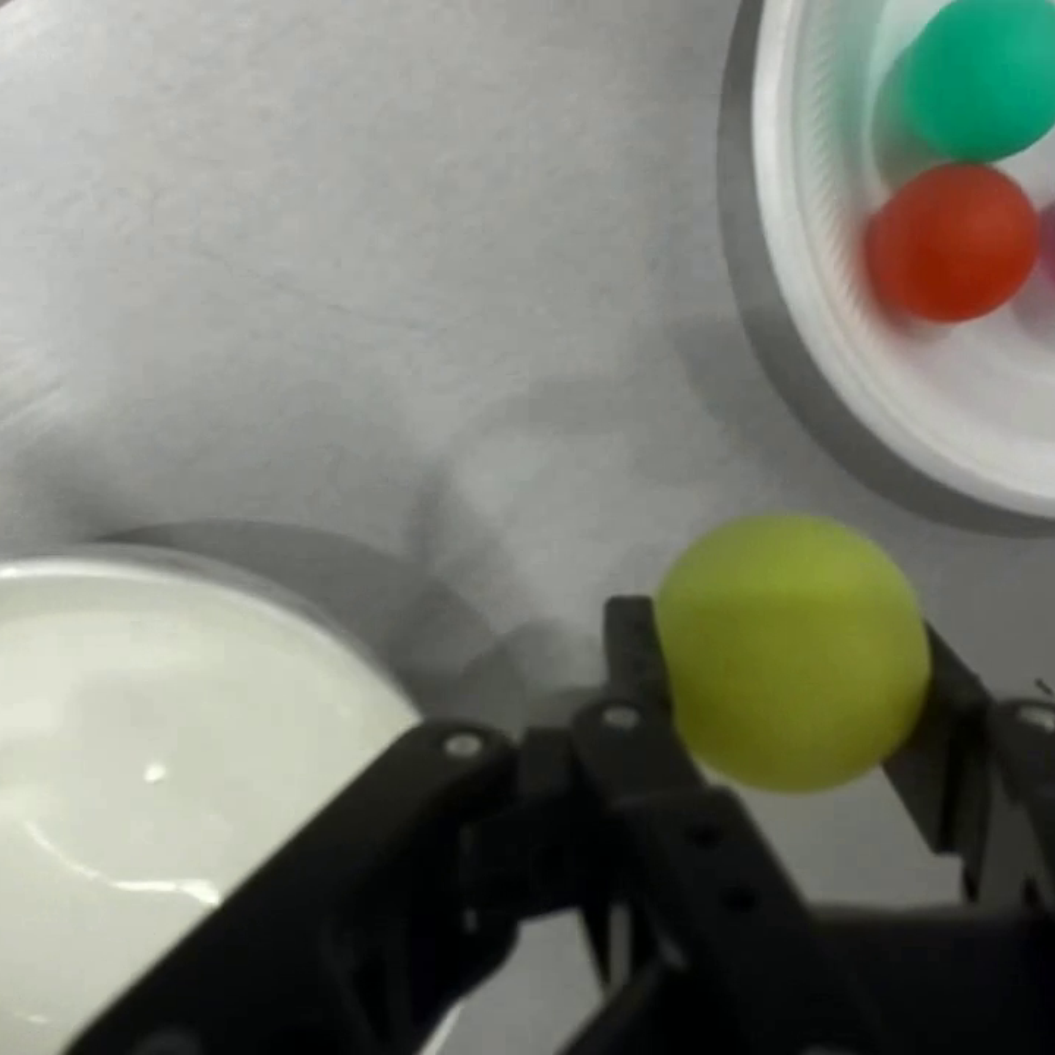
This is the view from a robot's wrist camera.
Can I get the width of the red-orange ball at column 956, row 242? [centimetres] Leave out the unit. 4.2
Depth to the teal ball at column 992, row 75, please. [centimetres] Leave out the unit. 24.5
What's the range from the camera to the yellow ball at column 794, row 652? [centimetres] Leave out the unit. 14.6
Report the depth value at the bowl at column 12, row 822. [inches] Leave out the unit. 11.4
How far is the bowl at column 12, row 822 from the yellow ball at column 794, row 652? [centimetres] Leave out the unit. 23.8
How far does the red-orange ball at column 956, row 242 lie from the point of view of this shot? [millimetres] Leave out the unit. 254
